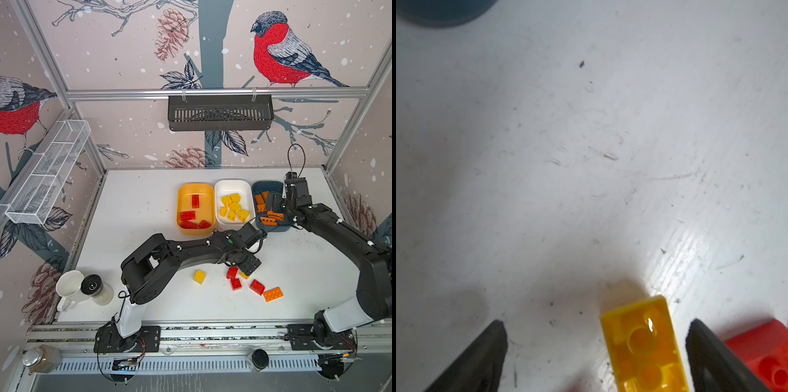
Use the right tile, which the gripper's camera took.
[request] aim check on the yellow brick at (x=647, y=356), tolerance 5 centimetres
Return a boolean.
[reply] true
